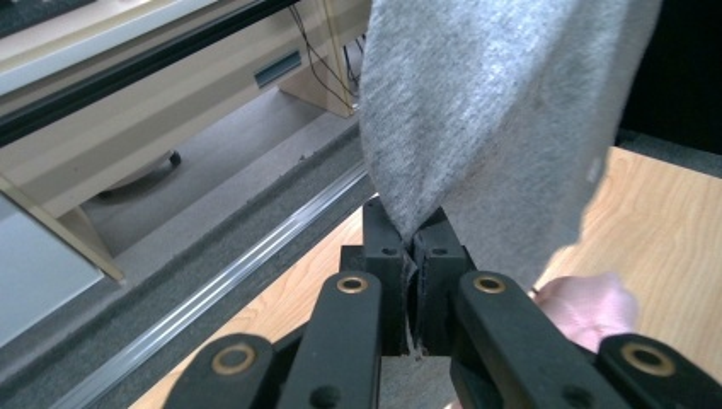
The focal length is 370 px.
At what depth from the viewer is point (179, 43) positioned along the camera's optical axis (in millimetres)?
814

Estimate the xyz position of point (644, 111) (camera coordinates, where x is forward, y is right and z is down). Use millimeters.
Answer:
(1050, 811, -267)

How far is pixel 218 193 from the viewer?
5.013 ft

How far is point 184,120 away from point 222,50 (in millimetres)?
263

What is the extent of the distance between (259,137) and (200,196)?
41.1 cm

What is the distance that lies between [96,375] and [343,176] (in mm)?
1020

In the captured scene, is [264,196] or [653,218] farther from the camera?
[264,196]

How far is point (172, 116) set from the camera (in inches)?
47.31

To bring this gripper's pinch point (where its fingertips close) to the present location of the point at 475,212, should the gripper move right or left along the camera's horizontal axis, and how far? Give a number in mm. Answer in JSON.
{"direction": "right", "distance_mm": 33}

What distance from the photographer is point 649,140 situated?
106.9cm

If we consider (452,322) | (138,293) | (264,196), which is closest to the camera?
(452,322)

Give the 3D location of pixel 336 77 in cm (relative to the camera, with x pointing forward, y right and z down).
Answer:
(161.1, -11.1, -55.5)

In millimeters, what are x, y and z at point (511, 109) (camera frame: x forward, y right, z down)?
(91, 37, -24)

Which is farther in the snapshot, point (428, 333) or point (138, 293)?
point (138, 293)

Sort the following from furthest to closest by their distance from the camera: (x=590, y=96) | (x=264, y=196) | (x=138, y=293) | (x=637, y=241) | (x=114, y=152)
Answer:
1. (x=264, y=196)
2. (x=138, y=293)
3. (x=114, y=152)
4. (x=637, y=241)
5. (x=590, y=96)

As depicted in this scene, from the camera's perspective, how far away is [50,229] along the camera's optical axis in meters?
1.083

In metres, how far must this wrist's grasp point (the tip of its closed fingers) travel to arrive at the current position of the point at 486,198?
0.044

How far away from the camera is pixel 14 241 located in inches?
40.23

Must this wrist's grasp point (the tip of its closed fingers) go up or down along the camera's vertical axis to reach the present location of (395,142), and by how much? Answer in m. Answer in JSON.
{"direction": "up", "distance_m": 0.023}

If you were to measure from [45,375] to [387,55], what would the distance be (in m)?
1.513

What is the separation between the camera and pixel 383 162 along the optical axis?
9.2 cm

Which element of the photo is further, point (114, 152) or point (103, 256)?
point (103, 256)

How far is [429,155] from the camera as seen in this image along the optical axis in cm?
9.2

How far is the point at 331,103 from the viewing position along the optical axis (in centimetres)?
175.6

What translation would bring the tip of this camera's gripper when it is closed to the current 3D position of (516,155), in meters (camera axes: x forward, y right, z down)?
(0.014, 0.044, -0.024)

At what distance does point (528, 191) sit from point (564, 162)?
16 mm

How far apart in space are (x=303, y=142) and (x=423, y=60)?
1.633m
